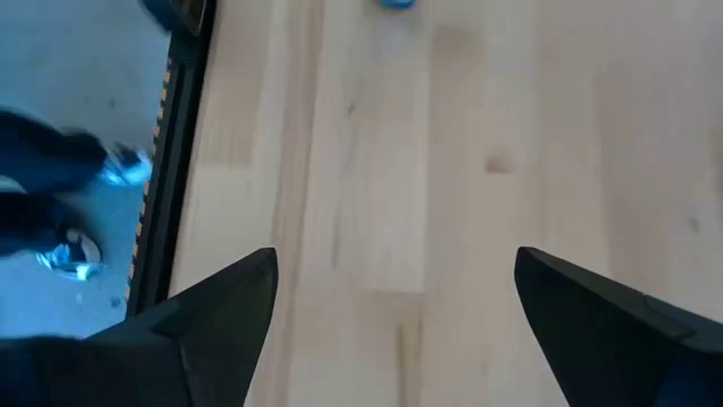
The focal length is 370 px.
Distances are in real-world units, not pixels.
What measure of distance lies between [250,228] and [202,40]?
16.5 cm

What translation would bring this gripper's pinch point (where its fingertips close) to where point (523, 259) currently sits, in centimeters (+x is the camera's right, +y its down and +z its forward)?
(3.5, -0.2, -0.5)

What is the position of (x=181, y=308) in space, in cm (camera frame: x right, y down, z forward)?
(-3.3, 1.9, 6.7)

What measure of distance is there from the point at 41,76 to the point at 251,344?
1.553 meters

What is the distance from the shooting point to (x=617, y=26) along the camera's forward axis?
0.319 m

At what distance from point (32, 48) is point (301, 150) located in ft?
4.759

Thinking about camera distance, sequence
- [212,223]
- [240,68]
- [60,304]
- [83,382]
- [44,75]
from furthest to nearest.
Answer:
[44,75], [60,304], [240,68], [212,223], [83,382]

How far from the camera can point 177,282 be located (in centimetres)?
27.4

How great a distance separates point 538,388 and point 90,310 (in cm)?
115.4

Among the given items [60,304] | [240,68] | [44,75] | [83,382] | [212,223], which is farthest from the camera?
[44,75]

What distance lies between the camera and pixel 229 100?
0.994 feet

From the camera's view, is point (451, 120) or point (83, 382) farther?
point (451, 120)

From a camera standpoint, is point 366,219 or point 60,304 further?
point 60,304

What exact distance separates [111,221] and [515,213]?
3.736ft

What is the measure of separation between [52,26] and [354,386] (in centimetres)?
157.4

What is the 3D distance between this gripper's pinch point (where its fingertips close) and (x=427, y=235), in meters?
0.177

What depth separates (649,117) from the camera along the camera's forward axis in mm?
302

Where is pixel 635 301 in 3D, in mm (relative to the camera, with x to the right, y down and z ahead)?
(55, 20, 73)

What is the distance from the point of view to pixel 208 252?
0.279 m

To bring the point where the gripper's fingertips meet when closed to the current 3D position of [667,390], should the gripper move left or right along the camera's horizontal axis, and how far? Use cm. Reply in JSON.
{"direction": "right", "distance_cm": 4.0}

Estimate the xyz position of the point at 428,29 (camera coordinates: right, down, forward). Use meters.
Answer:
(0.056, -0.149, 0.317)

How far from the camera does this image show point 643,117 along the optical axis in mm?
302

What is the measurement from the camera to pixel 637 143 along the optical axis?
0.297 meters

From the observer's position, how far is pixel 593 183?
290mm

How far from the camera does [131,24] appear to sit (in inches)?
48.07

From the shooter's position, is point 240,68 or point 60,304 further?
point 60,304

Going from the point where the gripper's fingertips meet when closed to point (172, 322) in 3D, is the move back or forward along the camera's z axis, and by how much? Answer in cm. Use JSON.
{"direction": "back", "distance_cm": 4.7}
